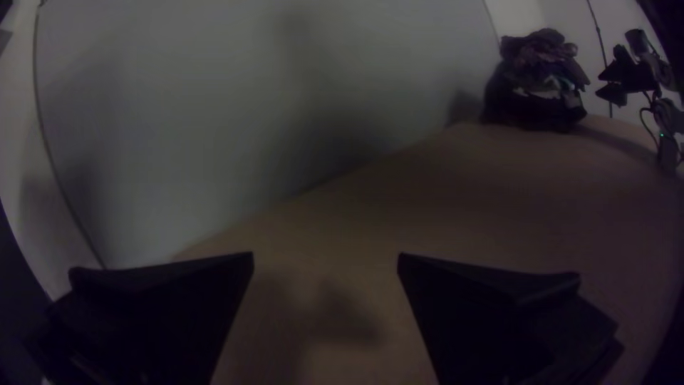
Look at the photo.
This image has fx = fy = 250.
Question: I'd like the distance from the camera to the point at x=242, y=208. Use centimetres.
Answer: 67.5 centimetres

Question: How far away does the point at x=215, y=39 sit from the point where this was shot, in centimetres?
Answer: 50.8 centimetres

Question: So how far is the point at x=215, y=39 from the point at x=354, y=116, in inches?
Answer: 18.1 inches

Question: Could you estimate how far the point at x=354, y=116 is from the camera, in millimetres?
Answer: 699 millimetres

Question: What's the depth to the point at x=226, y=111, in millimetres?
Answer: 583 millimetres

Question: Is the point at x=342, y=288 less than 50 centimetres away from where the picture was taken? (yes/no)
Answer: yes

